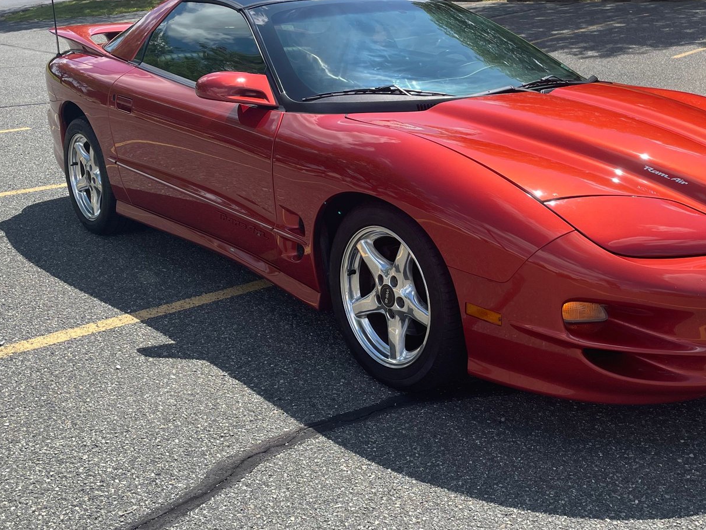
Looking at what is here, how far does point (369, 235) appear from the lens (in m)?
3.49

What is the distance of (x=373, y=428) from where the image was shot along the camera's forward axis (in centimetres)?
329

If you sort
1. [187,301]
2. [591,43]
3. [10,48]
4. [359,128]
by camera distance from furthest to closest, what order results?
1. [10,48]
2. [591,43]
3. [187,301]
4. [359,128]

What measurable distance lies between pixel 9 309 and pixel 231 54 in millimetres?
1552

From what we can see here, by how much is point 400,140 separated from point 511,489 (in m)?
1.28

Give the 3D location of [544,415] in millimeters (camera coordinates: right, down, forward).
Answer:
(657, 515, 3283)

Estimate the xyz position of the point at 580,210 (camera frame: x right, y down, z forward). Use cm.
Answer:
(72, -17, 297)

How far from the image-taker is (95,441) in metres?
3.33

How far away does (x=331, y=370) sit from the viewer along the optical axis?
3748 millimetres

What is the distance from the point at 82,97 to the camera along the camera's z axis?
5.36 m

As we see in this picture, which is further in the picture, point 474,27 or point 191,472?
point 474,27

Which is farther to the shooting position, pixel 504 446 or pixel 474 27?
pixel 474 27

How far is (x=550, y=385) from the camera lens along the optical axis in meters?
3.02

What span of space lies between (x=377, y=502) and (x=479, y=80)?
198cm

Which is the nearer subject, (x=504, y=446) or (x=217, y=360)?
(x=504, y=446)

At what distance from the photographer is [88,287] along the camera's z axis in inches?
190

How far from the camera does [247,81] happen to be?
3931mm

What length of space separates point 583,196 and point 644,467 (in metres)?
0.86

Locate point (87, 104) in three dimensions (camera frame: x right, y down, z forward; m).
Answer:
(-1.45, -0.88, 5.33)

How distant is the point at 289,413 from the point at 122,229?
95.7 inches

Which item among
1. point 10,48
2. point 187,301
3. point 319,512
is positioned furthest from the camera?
point 10,48

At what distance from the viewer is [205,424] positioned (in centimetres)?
340

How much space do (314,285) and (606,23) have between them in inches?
464
